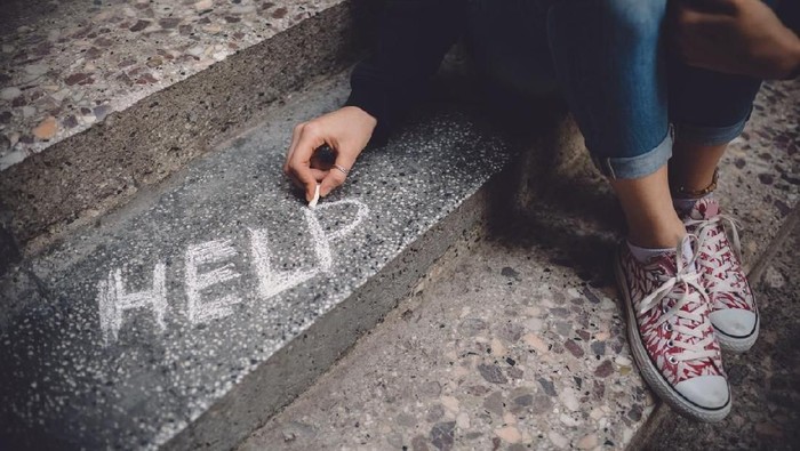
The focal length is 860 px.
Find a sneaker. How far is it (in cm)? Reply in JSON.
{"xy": [674, 331], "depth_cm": 114.3}
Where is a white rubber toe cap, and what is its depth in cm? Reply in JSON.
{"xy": [705, 391], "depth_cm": 110.0}
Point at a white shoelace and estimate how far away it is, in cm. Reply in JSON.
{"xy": [680, 301], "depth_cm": 115.2}
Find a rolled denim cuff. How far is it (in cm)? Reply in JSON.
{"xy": [636, 162], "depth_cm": 106.4}
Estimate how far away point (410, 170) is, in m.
1.236
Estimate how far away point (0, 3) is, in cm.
130.4
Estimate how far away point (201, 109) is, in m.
1.223
